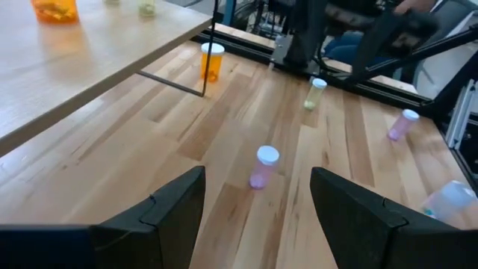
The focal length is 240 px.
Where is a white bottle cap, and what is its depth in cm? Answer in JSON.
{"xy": [267, 153], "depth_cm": 29.5}
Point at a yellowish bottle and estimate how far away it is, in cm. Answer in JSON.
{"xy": [319, 84], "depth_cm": 46.3}
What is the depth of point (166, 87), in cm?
45.8
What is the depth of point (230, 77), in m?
0.533
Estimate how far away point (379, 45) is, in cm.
24.4
